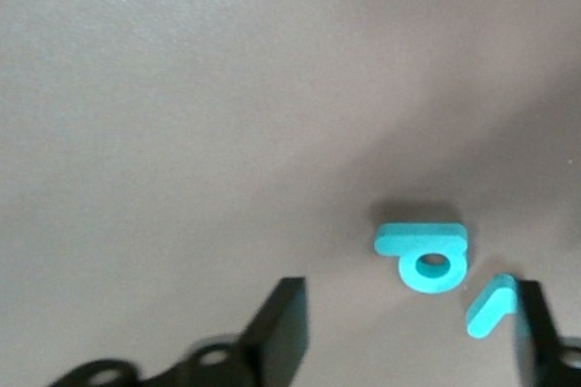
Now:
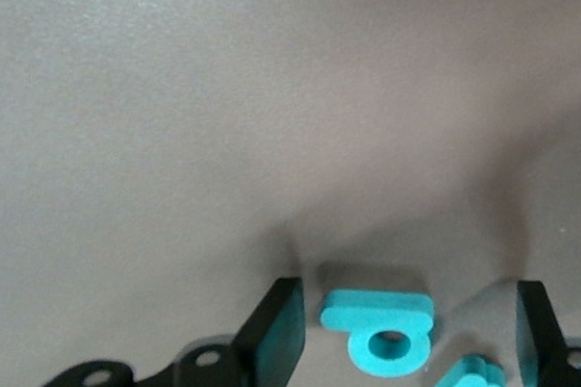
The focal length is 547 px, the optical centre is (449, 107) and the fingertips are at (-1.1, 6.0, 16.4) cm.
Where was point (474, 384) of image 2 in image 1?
[506, 297]
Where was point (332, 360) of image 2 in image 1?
[387, 281]
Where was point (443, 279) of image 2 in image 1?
[474, 210]
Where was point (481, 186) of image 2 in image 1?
[502, 130]
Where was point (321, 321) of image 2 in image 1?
[375, 248]
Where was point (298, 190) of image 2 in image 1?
[350, 142]
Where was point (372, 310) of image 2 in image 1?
[417, 237]
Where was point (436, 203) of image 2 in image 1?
[465, 145]
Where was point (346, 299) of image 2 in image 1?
[394, 229]
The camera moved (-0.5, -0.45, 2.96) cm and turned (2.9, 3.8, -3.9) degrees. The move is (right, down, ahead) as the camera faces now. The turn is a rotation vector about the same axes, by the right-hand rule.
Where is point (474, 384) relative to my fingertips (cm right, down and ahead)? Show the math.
In image 1: (506, 297)
Lens distortion: small
Corrected for the turn = (506, 297) rotated by (-2.9, -3.8, 3.9) degrees = (456, 330)
Shift in y = 330 - 384 = -54 px
Pixels from centre = 330 - 107 = 223 px
Depth = (focal length * move down - pixels from centre * move ahead) / shift = (547 * (-0.45) - 223 * 2.96) / (-54) = (-246.15 - 660.08) / (-54) = -906.23 / (-54) = 16.8 cm
Right of the camera = (x - centre x) * depth / focal length = (474 - 449) * 16.8 / 547 = 0.8 cm
Down from the camera = (y - centre y) * depth / focal length = (384 - 107) * 16.8 / 547 = 8.5 cm
From the fingertips = (right, down, depth) - fingertips = (0.8, 8.5, 16.8) - (-1.1, 6.0, 16.4) = (1.9, 2.5, 0.4) cm
If I closed now, would that point be between the fingertips? no
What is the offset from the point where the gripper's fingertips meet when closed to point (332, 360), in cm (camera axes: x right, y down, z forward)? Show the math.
In image 1: (387, 281)
Lens distortion: small
Corrected for the turn = (387, 281) rotated by (-2.9, -3.8, 3.9) degrees = (335, 308)
Shift in y = 308 - 360 = -52 px
Pixels from centre = 308 - 107 = 201 px
Depth = (focal length * move down - pixels from centre * move ahead) / shift = (547 * (-0.45) - 201 * 2.96) / (-52) = (-246.15 - 594.96) / (-52) = -841.11 / (-52) = 16.2 cm
Right of the camera = (x - centre x) * depth / focal length = (332 - 449) * 16.2 / 547 = -3.5 cm
Down from the camera = (y - centre y) * depth / focal length = (360 - 107) * 16.2 / 547 = 7.5 cm
From the fingertips = (right, down, depth) - fingertips = (-3.5, 7.5, 16.2) - (-1.1, 6.0, 16.4) = (-2.4, 1.5, -0.2) cm
If I closed now, would that point be between the fingertips? maybe
